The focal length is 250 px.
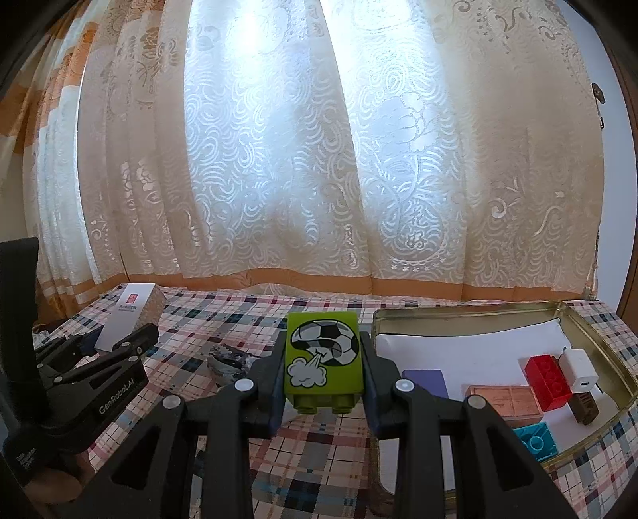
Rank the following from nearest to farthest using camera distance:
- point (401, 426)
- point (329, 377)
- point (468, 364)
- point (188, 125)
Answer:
point (401, 426), point (329, 377), point (468, 364), point (188, 125)

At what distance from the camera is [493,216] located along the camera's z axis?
0.28 metres

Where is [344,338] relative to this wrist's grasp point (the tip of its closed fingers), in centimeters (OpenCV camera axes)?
(0.8, -1.0, -3.0)

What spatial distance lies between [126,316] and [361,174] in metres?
0.32

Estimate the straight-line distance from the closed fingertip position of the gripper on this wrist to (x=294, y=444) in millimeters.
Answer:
107

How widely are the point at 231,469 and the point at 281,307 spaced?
330 mm

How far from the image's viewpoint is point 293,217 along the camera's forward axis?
0.36 m

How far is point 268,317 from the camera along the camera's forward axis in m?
0.34

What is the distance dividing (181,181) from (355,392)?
407 millimetres

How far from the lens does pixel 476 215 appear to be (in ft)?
0.97

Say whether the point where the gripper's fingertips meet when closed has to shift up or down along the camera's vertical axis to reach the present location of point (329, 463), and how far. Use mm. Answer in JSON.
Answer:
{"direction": "down", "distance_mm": 105}

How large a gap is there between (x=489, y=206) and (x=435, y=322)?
0.624 feet

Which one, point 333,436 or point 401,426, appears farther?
point 333,436

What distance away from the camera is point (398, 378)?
8.2 cm

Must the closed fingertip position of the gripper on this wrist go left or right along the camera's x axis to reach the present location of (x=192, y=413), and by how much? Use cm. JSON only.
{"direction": "left", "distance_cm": 4.4}

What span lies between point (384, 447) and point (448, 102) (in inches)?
14.73

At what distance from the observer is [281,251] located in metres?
0.40

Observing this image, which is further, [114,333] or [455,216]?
[455,216]

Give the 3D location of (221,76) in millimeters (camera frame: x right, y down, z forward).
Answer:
(-163, -322, 275)

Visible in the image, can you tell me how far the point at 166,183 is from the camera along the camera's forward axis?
348 mm

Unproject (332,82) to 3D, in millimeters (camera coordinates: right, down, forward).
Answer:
(14, -245, 242)

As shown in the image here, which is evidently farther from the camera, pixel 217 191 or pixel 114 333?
pixel 217 191

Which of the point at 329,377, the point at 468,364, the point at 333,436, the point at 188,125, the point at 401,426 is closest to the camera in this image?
the point at 401,426

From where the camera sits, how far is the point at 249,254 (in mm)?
412

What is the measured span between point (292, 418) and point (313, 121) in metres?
0.33

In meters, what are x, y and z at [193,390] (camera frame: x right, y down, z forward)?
(-0.135, 0.121, 0.212)

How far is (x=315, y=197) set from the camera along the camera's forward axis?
32.4 cm
